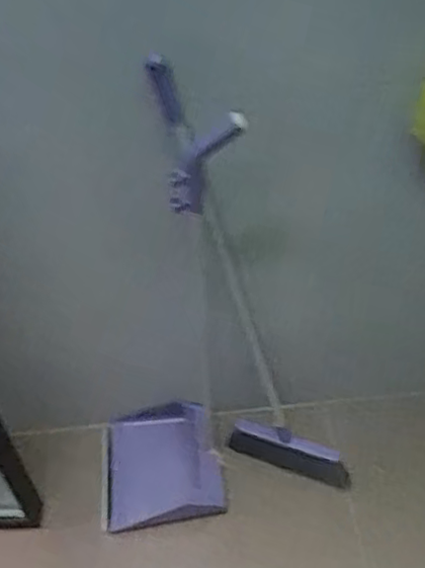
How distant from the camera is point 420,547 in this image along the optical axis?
125.5 centimetres

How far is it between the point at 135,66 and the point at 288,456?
0.835 metres

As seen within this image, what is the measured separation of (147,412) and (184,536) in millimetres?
260

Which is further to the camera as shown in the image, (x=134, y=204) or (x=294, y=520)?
(x=294, y=520)

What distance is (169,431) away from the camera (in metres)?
1.350

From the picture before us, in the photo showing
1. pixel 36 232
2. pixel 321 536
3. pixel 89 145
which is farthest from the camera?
pixel 321 536

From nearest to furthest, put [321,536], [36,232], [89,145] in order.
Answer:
[89,145] < [36,232] < [321,536]

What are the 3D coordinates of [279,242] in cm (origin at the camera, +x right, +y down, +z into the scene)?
(12.0, -7.5, 111.8)

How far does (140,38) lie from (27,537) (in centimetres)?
95.9

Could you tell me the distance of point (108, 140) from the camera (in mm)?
948

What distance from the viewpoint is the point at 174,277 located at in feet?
3.621

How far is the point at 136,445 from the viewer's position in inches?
52.88

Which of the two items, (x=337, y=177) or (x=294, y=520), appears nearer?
(x=337, y=177)

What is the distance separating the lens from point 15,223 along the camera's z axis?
109.9 cm

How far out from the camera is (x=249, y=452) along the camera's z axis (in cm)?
134.2

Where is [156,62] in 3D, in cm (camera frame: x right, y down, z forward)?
(-7.5, -29.4, 81.2)

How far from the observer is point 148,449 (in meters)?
1.337

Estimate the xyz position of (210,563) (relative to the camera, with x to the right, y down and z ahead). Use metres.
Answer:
(-0.003, 0.530, 1.233)

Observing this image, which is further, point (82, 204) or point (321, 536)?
point (321, 536)

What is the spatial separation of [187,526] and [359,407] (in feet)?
1.498

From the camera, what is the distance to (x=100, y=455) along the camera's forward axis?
1349 millimetres

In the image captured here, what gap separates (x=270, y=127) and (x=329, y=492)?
29.89 inches

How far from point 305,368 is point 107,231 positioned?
1.957ft
